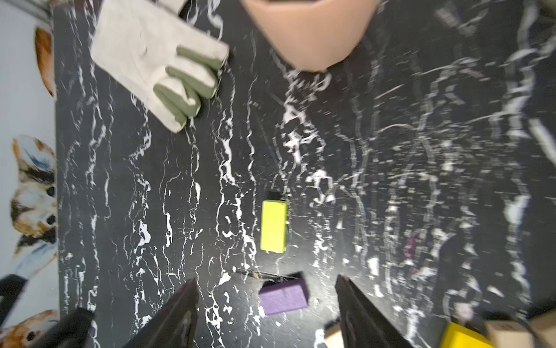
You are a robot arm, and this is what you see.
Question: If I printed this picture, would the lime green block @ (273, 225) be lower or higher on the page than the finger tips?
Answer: higher

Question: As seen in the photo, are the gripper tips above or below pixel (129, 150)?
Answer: below

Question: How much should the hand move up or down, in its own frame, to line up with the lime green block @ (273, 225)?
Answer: 0.074 meters down

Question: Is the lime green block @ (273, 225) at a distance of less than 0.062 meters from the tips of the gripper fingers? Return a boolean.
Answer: false

